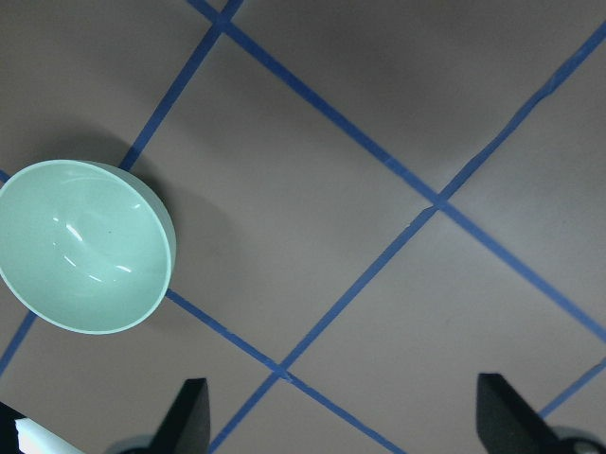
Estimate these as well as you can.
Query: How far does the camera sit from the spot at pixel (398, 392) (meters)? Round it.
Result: 0.44 meters
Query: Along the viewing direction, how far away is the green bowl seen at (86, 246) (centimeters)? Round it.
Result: 41 centimeters
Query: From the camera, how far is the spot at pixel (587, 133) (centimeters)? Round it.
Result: 36 centimeters
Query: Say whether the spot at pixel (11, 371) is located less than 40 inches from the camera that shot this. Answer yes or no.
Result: Yes
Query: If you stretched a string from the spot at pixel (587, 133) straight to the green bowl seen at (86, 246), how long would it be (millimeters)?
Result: 445 millimeters
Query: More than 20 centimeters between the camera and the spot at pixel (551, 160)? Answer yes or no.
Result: Yes
